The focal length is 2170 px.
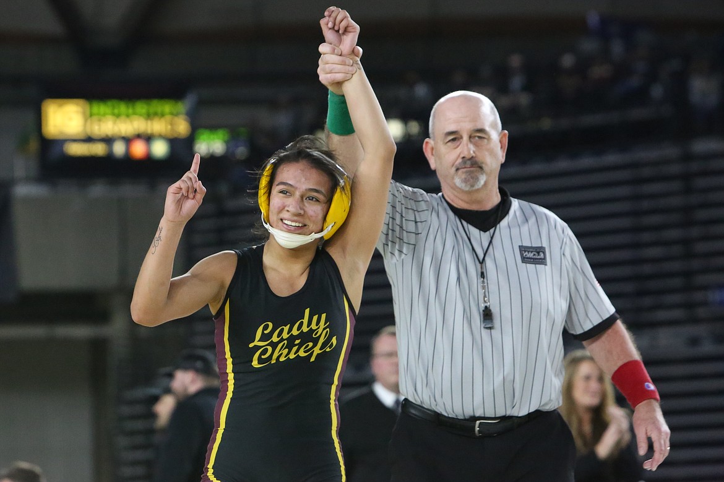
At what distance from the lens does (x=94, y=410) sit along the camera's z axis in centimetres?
3412

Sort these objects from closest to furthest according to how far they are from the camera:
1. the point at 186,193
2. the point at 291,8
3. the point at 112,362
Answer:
the point at 186,193
the point at 112,362
the point at 291,8

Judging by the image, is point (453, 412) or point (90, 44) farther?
point (90, 44)

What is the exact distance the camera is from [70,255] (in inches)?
1123

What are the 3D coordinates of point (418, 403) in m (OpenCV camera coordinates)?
(0.18, 0.52, 6.93)

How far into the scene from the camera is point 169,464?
1004 cm

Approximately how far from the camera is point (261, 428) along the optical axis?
18.1 ft

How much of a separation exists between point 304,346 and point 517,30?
1278 inches

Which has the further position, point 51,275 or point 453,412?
point 51,275

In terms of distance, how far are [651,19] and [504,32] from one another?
288cm

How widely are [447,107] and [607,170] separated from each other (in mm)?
14645

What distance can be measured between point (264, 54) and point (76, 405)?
8190mm

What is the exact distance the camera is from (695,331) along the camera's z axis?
19.4 meters

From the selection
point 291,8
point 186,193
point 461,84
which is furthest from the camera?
point 291,8

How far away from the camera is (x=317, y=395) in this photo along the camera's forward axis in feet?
18.5

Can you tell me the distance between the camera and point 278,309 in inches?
223

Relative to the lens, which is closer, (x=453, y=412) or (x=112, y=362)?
(x=453, y=412)

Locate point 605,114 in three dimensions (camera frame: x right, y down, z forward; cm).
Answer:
(253, -132, 2250)

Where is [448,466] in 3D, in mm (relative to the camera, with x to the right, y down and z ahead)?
(267, 698, 6720)

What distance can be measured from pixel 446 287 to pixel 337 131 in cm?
75

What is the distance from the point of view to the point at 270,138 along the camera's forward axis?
28.4 m

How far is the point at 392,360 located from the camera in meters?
10.6

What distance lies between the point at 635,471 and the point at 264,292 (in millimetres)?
4762
